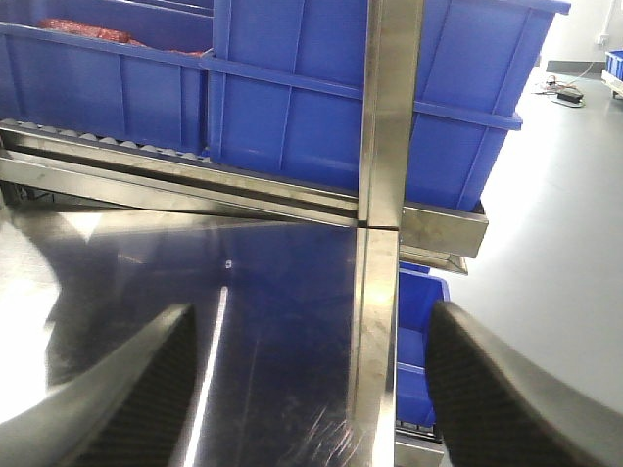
The difference in camera distance, point (499, 321) minus point (160, 429), is 1522 millimetres.
The depth of point (131, 396) is 81 millimetres.
The estimated depth of point (276, 60) from the camera is 702 millimetres.
In the real scene, point (1, 289) and point (276, 60) are separated by 464 millimetres, point to point.
From the viewpoint of this photo, point (116, 364) is 88 millimetres away.
